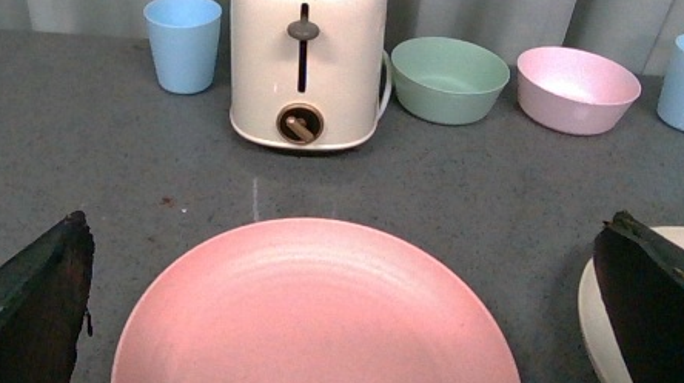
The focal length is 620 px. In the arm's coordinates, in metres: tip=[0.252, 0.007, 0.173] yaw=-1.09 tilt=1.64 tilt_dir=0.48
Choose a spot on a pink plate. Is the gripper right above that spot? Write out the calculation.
Pink plate: pixel (310, 342)
Spot straight below the gripper: below the picture
Gap right in the picture ~ 0.014 m
Gap up in the picture ~ 0.205 m
Picture right, in the arm's axes = (cos(yaw), sin(yaw)) = (cos(-1.09), sin(-1.09)) = (0.462, -0.887)
Picture up, in the arm's axes = (-sin(yaw), cos(yaw)) = (0.887, 0.462)
Move = gap right * picture right + gap up * picture up = 0.014 * (0.462, -0.887) + 0.205 * (0.887, 0.462) = (0.188, 0.082) m
Target = tip + move = (0.252, 0.007) + (0.188, 0.082) = (0.440, 0.089) m
Length of the move = sqrt(0.188**2 + 0.082**2) = 0.205 m
Lined up (within 0.02 m)? 0.205 >= 0.02, so no
